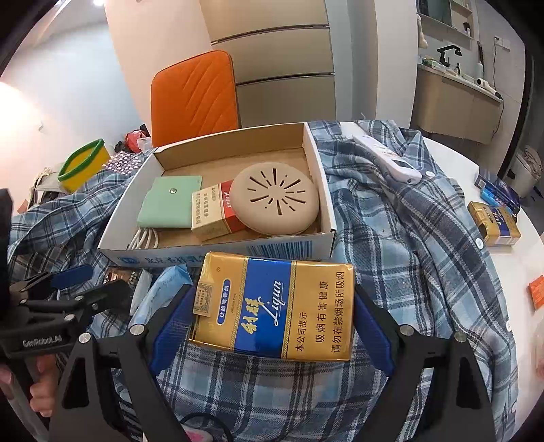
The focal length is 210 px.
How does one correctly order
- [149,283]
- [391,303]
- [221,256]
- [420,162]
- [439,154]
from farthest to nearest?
[439,154] → [420,162] → [149,283] → [391,303] → [221,256]

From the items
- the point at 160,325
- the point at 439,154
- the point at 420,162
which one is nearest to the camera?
the point at 160,325

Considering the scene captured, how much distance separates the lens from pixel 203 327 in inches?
3.76

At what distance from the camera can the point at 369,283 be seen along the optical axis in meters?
0.15

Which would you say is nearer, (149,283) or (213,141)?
(149,283)

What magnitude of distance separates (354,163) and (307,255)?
140 mm

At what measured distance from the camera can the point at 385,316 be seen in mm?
77

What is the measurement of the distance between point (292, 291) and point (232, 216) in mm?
107

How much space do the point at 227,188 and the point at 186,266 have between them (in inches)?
3.55

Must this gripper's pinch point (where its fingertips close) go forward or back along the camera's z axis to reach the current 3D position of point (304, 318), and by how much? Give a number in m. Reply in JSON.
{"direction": "back", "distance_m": 0.035}

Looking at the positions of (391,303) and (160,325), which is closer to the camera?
(160,325)

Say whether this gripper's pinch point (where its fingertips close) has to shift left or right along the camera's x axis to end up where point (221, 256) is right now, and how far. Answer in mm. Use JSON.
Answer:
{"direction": "left", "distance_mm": 30}

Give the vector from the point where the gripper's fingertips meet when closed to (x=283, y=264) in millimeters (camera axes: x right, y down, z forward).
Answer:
(5, -18, -20)

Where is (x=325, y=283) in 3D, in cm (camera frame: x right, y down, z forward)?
(2.7, 2.7, 10.1)

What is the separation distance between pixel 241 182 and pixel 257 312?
12.1cm

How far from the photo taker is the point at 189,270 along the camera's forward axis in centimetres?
18.4

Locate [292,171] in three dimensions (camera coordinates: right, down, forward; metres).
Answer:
(0.020, -0.056, 0.196)

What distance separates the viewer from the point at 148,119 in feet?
4.46

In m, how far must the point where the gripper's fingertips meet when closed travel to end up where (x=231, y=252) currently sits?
0.05

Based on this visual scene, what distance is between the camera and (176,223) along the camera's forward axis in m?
0.21

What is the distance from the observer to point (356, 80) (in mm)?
1032

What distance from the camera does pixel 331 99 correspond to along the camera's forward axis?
81.9 centimetres

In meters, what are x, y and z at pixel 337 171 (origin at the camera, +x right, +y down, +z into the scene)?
(0.076, -0.068, 0.231)

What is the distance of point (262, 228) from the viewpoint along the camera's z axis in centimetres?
16.6

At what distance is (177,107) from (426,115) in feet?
4.19

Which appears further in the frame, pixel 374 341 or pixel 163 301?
pixel 163 301

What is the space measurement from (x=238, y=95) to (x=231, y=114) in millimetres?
497
